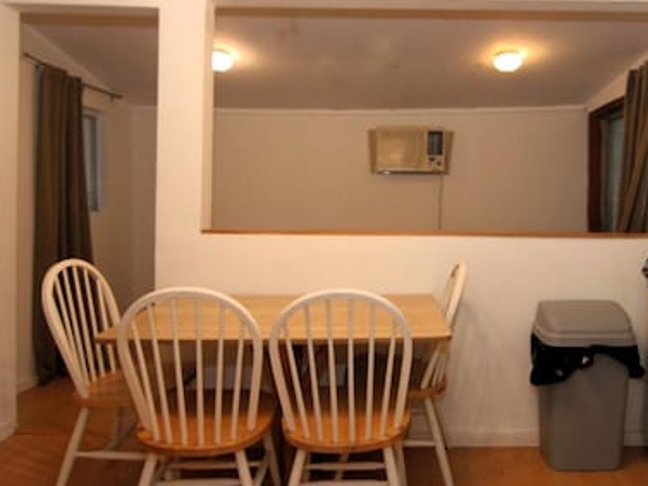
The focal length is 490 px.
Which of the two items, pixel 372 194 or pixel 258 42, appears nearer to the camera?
pixel 258 42

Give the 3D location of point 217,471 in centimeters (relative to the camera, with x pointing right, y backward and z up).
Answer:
(-41, -215, -92)

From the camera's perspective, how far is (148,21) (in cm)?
294

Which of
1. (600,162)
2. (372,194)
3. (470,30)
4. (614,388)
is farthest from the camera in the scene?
(372,194)

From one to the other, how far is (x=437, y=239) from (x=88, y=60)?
2892 millimetres

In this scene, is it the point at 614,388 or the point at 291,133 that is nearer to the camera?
the point at 614,388

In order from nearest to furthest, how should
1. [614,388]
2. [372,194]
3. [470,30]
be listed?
[614,388] → [470,30] → [372,194]

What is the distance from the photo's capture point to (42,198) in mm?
3229

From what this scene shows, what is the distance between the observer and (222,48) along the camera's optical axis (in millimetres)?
3279

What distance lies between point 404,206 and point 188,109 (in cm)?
264

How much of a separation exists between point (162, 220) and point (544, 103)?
132 inches

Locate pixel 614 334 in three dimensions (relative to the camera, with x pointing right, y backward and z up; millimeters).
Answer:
(1188, -1895, -371)

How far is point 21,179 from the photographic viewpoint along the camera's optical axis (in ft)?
10.4

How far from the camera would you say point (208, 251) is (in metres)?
2.34

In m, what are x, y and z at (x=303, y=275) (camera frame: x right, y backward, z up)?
(-0.08, -2.30, -0.14)

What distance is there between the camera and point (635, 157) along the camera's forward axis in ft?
9.91

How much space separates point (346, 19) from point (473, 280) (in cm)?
178

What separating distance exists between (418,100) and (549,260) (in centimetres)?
237

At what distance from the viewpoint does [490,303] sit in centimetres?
222

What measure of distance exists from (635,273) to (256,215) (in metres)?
3.35

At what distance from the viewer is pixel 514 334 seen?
2219 mm

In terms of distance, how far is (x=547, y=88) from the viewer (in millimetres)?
3744

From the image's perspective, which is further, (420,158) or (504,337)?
(420,158)
